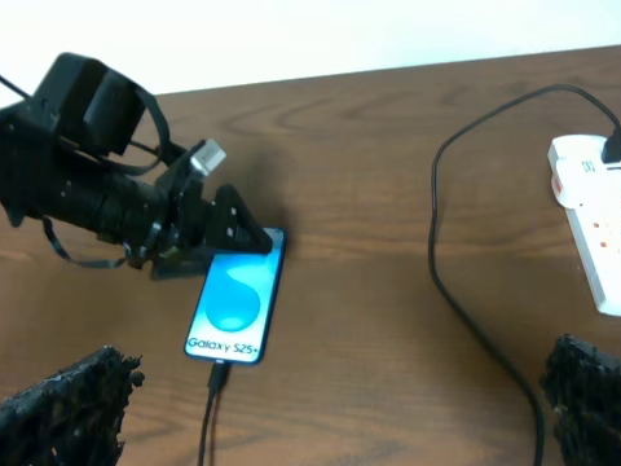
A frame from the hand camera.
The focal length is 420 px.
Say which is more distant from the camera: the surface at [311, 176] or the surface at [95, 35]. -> The surface at [95, 35]
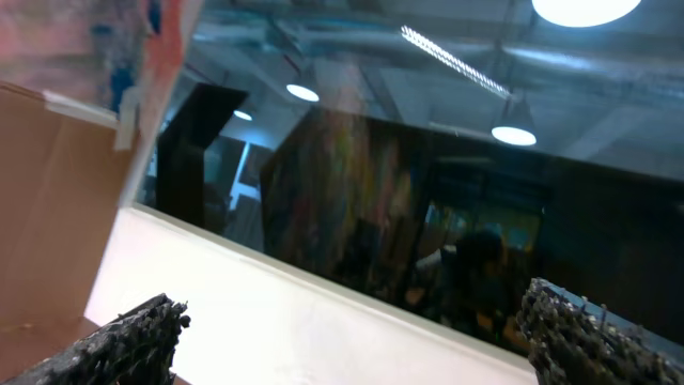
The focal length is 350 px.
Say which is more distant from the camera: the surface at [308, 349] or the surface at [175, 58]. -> The surface at [175, 58]
